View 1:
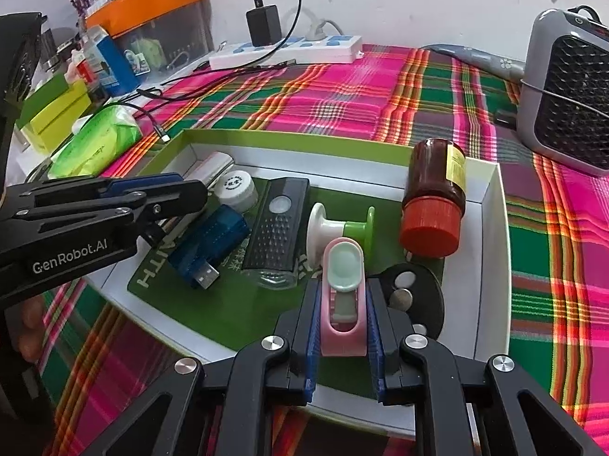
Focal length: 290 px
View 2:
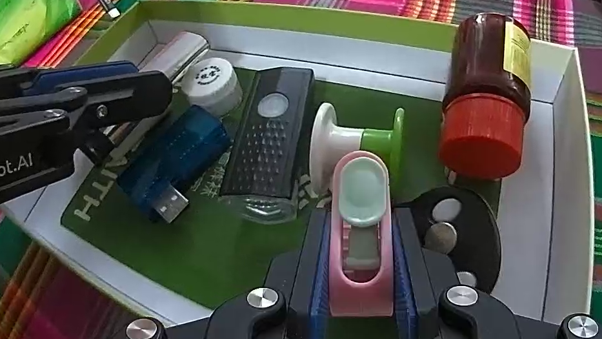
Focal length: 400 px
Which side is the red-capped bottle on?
right

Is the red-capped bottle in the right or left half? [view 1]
right

